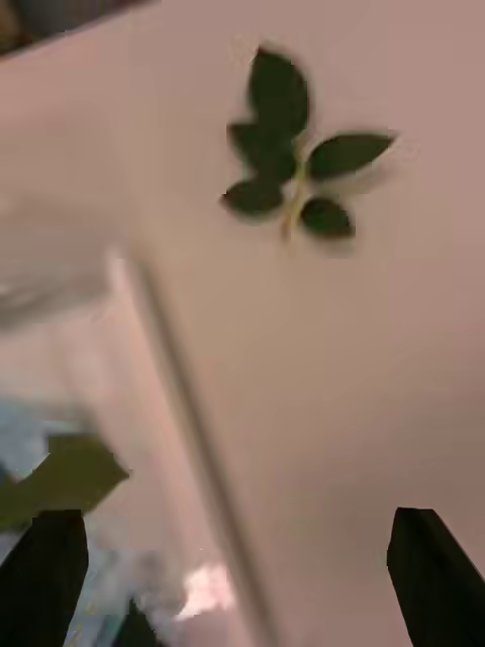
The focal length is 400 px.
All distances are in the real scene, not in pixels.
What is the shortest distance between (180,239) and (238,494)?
19.3 cm

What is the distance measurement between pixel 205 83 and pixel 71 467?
29.7 cm

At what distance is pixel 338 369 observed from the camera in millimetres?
291

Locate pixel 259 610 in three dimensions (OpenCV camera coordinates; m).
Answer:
(0.014, 0.213, 0.291)

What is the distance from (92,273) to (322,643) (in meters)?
0.32

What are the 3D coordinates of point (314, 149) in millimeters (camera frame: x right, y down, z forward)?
(52, -121, 274)

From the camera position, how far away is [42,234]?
28.9 cm

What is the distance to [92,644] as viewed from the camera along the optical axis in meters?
0.28

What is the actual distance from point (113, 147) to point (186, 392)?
188mm

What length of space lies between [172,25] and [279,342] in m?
0.25

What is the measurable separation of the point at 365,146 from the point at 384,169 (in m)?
0.04

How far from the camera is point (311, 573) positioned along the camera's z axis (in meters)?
0.29

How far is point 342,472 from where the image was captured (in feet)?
0.96

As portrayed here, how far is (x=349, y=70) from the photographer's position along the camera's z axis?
29.0 cm

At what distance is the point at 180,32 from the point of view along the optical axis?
0.29m

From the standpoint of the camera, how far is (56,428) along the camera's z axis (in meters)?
0.28

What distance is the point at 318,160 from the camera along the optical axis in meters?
0.28

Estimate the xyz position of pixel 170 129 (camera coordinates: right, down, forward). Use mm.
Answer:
(-51, -142, 289)
